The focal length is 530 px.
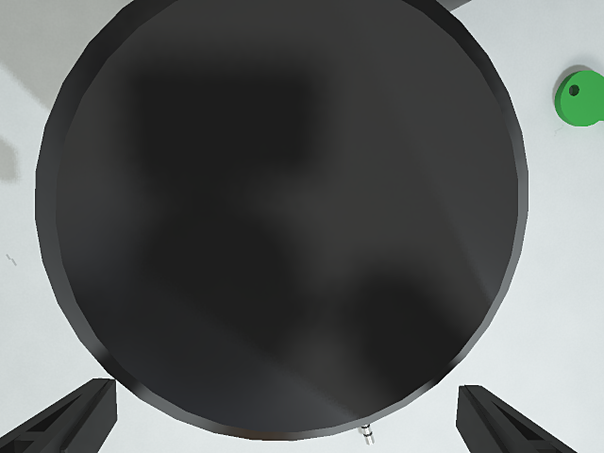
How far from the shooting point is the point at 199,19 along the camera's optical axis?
2.70 inches

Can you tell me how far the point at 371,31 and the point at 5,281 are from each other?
0.522ft

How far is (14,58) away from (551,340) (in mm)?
218

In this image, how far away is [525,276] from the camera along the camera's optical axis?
204mm

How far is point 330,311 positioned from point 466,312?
0.83 inches

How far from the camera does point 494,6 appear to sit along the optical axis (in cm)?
18.3

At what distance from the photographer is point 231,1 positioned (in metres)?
0.069

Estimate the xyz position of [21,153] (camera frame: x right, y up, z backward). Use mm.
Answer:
(-91, 24, -171)

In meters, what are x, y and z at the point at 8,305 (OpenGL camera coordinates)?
(-0.100, -0.027, -0.179)

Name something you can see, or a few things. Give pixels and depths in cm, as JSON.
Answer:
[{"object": "can", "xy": [281, 207], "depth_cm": 7.4}, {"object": "key", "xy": [597, 108], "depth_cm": 19.1}]

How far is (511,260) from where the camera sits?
0.267 ft

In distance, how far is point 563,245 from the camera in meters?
0.204

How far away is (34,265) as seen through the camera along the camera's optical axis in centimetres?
17.8

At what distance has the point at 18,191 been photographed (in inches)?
6.82

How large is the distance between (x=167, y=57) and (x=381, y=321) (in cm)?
4.8
